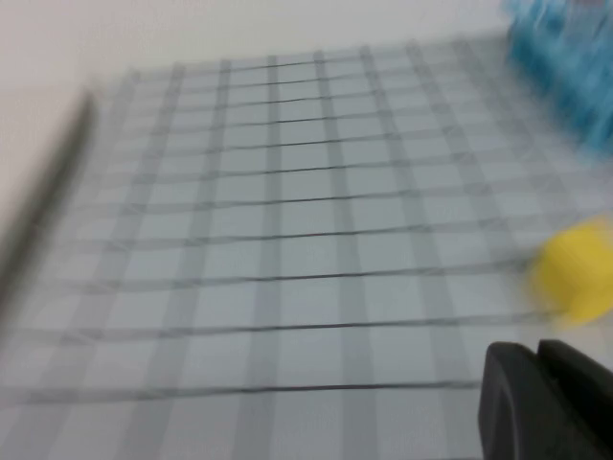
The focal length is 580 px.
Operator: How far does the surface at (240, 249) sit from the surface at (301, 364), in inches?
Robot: 4 in
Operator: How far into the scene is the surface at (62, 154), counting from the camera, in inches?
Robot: 20 in
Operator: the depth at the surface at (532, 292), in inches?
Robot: 13 in
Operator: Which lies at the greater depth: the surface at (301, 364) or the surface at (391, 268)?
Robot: The surface at (391, 268)
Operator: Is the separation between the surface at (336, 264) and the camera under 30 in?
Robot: Yes
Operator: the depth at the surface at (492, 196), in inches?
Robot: 16 in
